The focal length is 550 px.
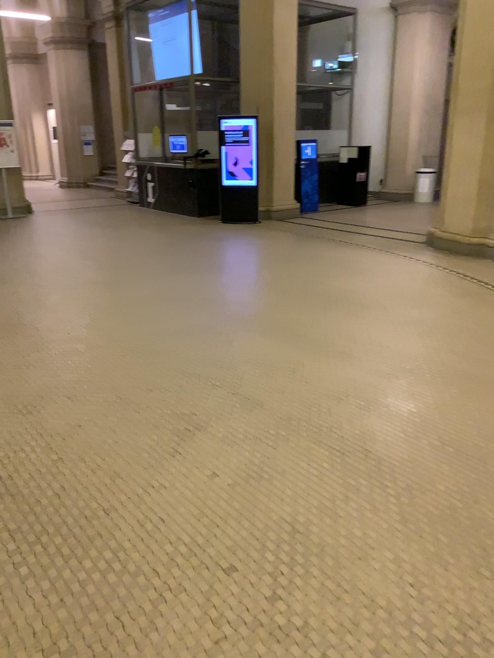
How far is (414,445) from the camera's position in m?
2.76

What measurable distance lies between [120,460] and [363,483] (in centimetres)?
115

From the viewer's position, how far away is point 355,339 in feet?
13.7

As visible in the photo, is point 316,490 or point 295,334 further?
point 295,334

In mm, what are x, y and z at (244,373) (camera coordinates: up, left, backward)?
(-337, 10, -3611)

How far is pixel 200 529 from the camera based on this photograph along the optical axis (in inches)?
86.0

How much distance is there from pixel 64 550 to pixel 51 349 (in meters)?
2.22

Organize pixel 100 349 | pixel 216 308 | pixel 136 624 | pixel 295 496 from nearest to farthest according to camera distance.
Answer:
1. pixel 136 624
2. pixel 295 496
3. pixel 100 349
4. pixel 216 308

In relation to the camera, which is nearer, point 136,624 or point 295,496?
point 136,624

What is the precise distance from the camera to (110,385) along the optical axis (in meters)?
3.45

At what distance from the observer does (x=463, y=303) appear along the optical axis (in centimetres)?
495

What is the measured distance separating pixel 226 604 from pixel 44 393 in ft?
6.54

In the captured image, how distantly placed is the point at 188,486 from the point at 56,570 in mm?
658

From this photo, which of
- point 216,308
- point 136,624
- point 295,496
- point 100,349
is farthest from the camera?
point 216,308

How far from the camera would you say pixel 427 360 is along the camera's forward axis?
3787 mm

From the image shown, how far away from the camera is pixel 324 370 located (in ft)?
12.0

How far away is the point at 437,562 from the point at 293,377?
5.45 feet

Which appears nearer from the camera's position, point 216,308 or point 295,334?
point 295,334

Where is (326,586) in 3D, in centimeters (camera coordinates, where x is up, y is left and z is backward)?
(-92, -28, -190)

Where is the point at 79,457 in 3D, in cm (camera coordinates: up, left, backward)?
(-67, 81, -268)

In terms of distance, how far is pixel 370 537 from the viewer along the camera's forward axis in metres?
2.13

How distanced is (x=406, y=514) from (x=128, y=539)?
113 centimetres

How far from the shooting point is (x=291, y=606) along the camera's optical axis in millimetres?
1823
